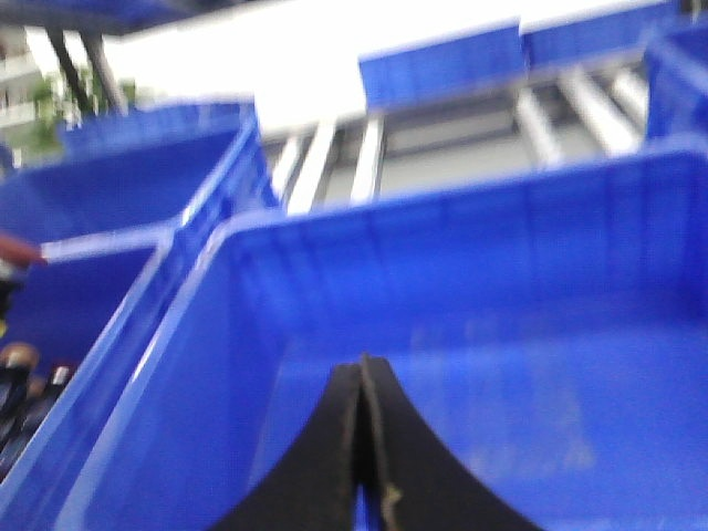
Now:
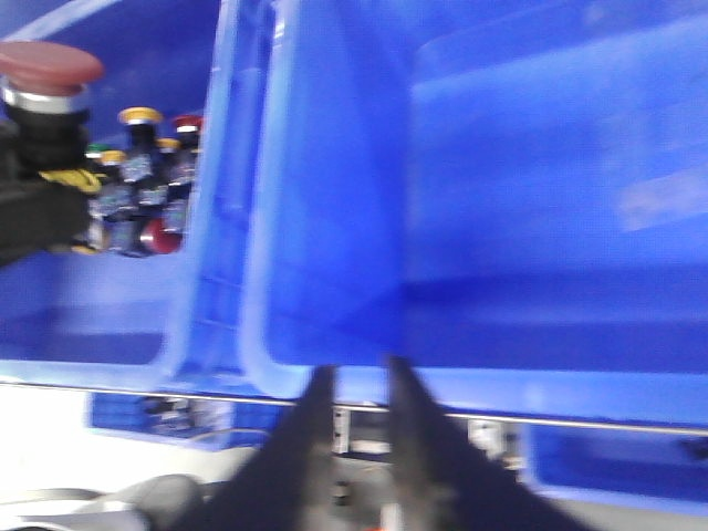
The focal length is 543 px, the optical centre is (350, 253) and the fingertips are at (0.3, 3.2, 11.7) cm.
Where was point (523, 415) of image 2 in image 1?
out of view
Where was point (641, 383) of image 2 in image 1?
out of view
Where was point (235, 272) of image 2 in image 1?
[70, 472]
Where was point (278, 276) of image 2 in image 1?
[115, 472]
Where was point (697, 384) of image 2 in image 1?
out of view
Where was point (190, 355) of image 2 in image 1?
out of view
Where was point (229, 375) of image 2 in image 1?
out of view
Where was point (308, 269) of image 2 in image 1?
[144, 481]
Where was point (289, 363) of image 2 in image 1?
out of view
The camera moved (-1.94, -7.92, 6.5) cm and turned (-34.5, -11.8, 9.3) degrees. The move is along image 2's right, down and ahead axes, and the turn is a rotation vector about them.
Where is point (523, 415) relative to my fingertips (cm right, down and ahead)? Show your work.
Match in image 1: out of view, so can't triangulate
Depth by eye: about 20.7 cm
Right of the camera = (x - centre x) * depth / focal length = (523 - 350) * 20.7 / 543 = 6.6 cm
Down from the camera = (y - centre y) * depth / focal length = (415 - 253) * 20.7 / 543 = 6.2 cm
Offset = (right, down, depth) - fingertips = (6.6, 6.2, 20.7) - (0.3, 3.2, 11.7) = (6.3, 3.0, 9.0) cm
Between the fingers? no
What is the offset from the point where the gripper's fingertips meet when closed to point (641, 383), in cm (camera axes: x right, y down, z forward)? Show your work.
Match in image 1: out of view, so can't triangulate
Depth by eye: about 18.7 cm
Right of the camera = (x - centre x) * depth / focal length = (641 - 350) * 18.7 / 543 = 10.0 cm
Down from the camera = (y - centre y) * depth / focal length = (383 - 253) * 18.7 / 543 = 4.5 cm
Offset = (right, down, depth) - fingertips = (10.0, 4.5, 18.7) - (0.3, 3.2, 11.7) = (9.7, 1.3, 7.0) cm
Between the fingers? no
